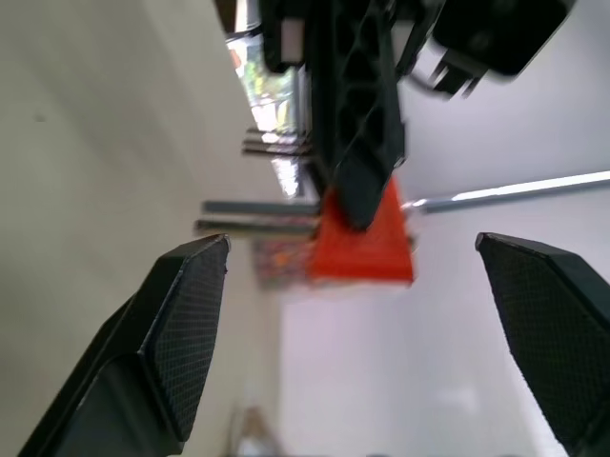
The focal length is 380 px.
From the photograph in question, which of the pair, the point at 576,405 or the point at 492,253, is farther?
the point at 492,253

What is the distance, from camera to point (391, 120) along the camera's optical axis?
106 millimetres

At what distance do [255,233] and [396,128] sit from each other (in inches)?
2.22

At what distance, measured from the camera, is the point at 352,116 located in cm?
10.5

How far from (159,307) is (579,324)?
7.4 centimetres

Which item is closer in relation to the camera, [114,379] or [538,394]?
[114,379]

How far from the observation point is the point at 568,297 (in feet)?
0.23

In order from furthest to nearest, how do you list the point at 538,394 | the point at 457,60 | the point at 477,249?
the point at 457,60 > the point at 477,249 > the point at 538,394

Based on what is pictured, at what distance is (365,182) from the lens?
4.27 inches

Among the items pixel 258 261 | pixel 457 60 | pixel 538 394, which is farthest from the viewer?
pixel 258 261

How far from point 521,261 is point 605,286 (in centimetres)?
1.7

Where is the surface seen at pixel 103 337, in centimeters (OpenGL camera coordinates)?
(-3.2, -1.8, -6.0)

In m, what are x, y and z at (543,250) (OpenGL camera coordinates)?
(0.052, -0.005, -0.079)

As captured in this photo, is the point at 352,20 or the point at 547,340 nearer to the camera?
the point at 547,340

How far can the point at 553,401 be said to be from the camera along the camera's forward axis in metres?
0.07

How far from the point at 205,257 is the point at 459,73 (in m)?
0.14

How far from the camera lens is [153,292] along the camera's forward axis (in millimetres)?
68

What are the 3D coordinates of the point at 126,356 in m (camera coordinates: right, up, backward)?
(-0.026, -0.020, -0.057)

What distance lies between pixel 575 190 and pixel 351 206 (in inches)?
41.10

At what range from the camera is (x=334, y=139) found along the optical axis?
4.12 inches

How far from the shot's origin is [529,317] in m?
0.08

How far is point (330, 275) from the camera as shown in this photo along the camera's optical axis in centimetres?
10.9

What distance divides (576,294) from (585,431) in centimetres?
2.4
